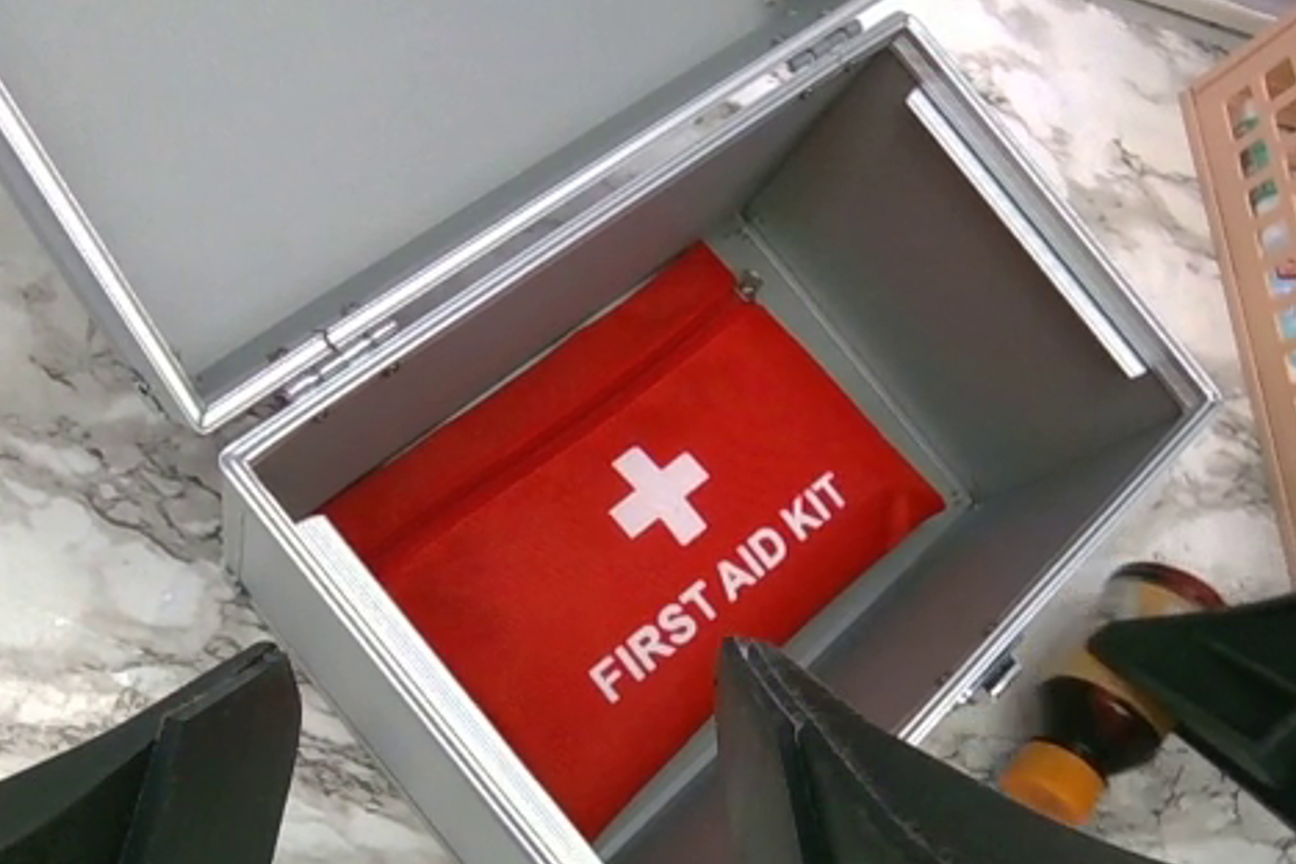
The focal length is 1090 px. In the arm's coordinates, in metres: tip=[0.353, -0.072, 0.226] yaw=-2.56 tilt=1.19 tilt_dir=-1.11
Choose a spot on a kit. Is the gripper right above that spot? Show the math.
Kit: pixel (358, 128)
Spot straight below the gripper: (344, 776)
Offset right in the image ~ -0.016 m
Offset up in the image ~ 0.156 m
Image right, in the arm's axes = (cos(yaw), sin(yaw)) = (cos(-2.56), sin(-2.56)) = (-0.836, -0.549)
Image up, in the arm's axes = (-sin(yaw), cos(yaw)) = (0.549, -0.836)
Move = offset right * image right + offset up * image up = -0.016 * (-0.836, -0.549) + 0.156 * (0.549, -0.836) = (0.099, -0.122) m
New position = tip + move = (0.353, -0.072) + (0.099, -0.122) = (0.452, -0.194) m
Length of the move = sqrt(0.099**2 + (-0.122)**2) = 0.157 m
Lined up (within 0.02 m)? 0.157 >= 0.02, so no
